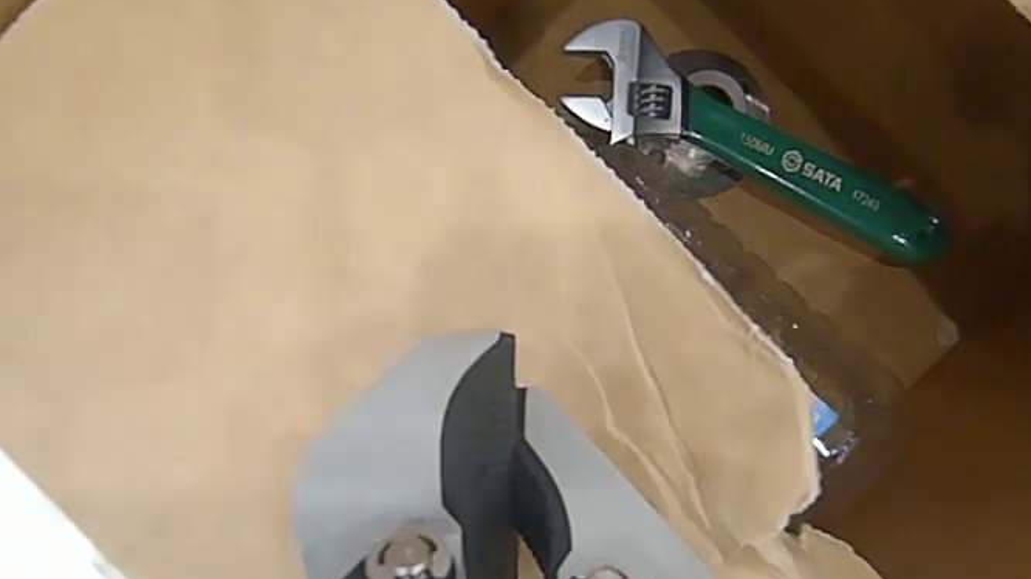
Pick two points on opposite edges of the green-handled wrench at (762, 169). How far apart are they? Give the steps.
True size: about 15.9 cm
Endpoints: (565, 45), (913, 264)
Apparent size = sqrt((913 - 565)^2 + (264 - 45)^2) = 411 px
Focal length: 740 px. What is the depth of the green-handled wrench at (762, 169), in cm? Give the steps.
Distance from the camera = focal length * true size / apparent size = 740 * 15.9 / 411 = 28.6 cm
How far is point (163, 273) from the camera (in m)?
0.134
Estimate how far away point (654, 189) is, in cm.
28.9
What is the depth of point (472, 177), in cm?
13.2
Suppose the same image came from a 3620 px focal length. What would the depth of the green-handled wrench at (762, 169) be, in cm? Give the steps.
Distance from the camera = focal length * true size / apparent size = 3620 * 15.9 / 411 = 140.0 cm
